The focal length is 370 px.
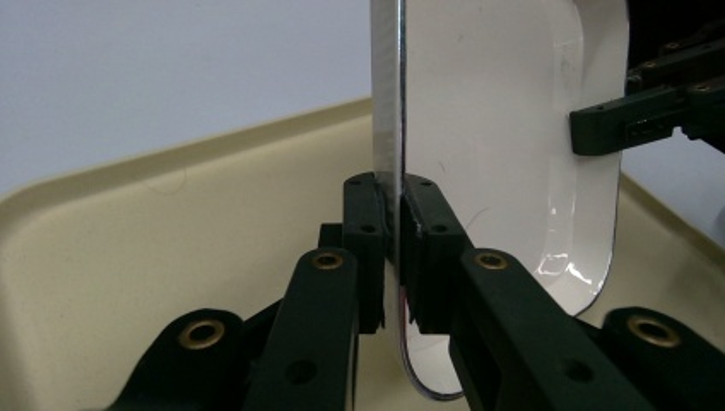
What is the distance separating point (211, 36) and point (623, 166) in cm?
36.1

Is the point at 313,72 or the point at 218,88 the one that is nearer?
the point at 218,88

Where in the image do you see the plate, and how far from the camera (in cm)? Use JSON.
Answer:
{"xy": [495, 127], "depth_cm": 15.5}

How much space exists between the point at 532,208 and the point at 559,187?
0.02 metres

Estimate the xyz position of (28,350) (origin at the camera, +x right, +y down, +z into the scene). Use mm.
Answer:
(-119, 51, 131)

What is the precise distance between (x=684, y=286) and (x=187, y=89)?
35.5cm

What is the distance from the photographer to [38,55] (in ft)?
0.74

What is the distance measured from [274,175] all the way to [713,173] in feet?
1.41

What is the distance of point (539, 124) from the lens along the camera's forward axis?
17.0cm

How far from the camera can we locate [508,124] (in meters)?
0.16

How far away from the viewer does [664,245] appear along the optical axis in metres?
0.27

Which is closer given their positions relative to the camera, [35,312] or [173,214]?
[35,312]

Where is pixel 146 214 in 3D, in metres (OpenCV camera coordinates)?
(-0.103, 0.004, 0.176)

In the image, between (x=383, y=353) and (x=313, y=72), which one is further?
(x=313, y=72)

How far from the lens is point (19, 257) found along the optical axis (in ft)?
0.49

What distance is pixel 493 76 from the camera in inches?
5.88

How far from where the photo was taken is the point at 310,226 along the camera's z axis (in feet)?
0.65

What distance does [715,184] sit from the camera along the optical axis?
354 millimetres
